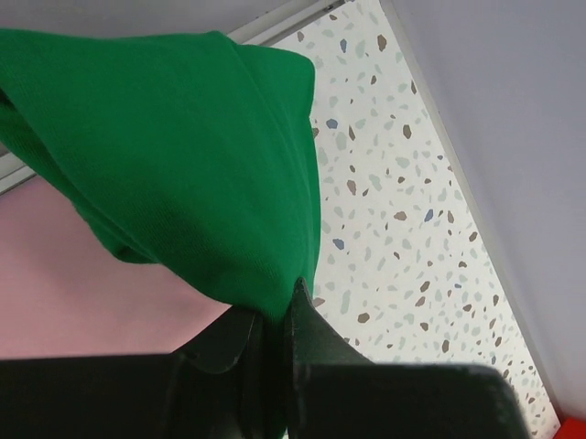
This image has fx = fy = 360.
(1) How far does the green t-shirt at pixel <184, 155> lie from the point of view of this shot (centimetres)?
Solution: ~12.2 cm.
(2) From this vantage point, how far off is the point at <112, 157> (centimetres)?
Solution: ~11.1 cm.
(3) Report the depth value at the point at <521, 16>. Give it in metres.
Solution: ~0.358 m.
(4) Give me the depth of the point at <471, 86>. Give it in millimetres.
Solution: ~446 mm.
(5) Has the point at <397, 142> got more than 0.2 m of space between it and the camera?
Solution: Yes.
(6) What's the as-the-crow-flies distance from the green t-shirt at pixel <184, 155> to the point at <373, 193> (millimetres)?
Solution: ~364 mm.
